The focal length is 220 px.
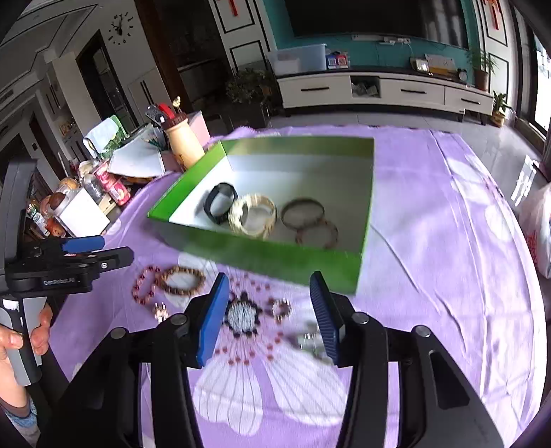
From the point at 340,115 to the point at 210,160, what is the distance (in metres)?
1.61

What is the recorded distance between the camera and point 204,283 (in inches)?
10.20

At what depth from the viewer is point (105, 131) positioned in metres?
0.50

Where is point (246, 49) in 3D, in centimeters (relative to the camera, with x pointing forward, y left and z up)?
(157.7, 26.8, 166.5)

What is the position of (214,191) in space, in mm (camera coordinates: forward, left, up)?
(360, 103, 55)

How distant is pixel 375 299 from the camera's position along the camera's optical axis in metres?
0.20

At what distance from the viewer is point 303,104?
5.442 feet

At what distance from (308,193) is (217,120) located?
92.16 inches

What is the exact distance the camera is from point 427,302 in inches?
6.91

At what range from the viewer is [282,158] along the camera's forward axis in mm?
363

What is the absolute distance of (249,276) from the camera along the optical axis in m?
0.25

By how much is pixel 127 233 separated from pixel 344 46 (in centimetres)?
209.0

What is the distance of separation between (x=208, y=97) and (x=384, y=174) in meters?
3.38

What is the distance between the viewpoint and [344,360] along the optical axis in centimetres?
6.6

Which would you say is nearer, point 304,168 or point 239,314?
point 239,314

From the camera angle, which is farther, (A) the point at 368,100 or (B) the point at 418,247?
(A) the point at 368,100

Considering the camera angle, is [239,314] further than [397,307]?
Yes

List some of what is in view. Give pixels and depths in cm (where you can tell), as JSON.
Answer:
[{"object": "plastic bag", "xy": [543, 229]}, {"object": "small ring", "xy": [281, 308]}, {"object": "green box", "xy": [259, 253], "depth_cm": 20.8}]
